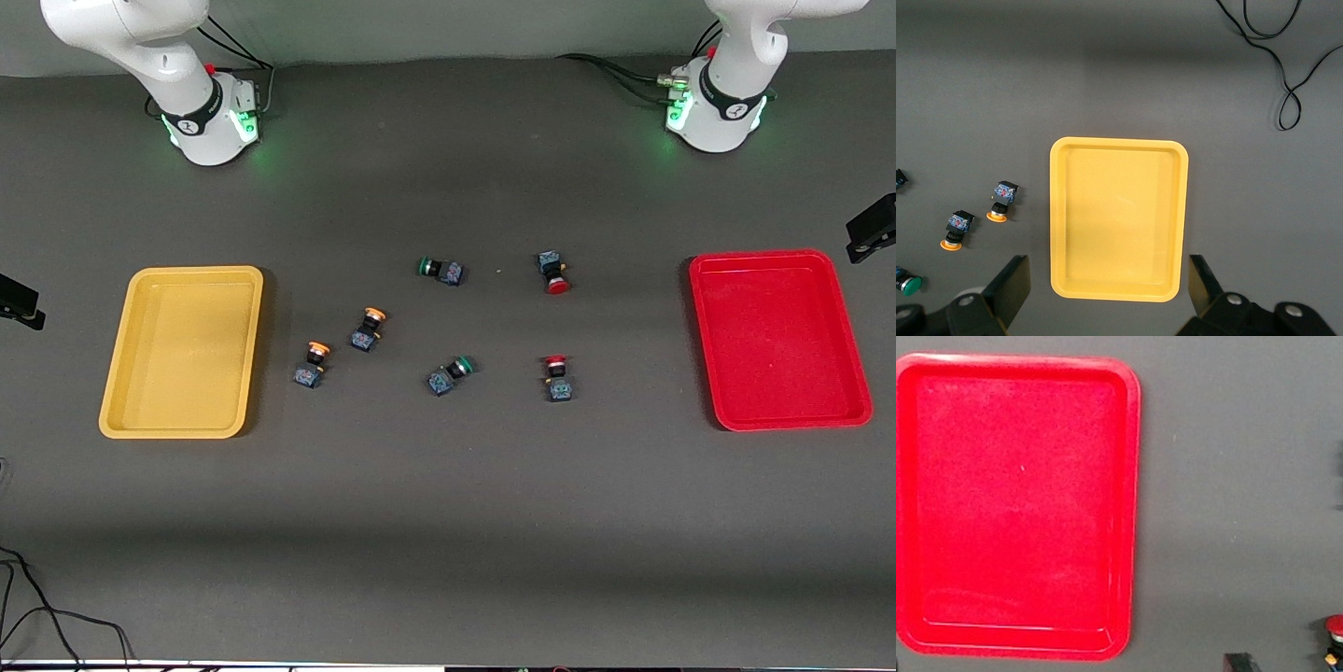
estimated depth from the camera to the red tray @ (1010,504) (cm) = 61.7
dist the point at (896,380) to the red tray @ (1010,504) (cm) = 17.7
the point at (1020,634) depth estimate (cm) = 64.8
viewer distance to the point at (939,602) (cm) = 64.2
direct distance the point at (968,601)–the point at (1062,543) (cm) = 13.1
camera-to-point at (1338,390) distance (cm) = 59.7
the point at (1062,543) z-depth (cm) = 62.8
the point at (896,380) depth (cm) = 56.0
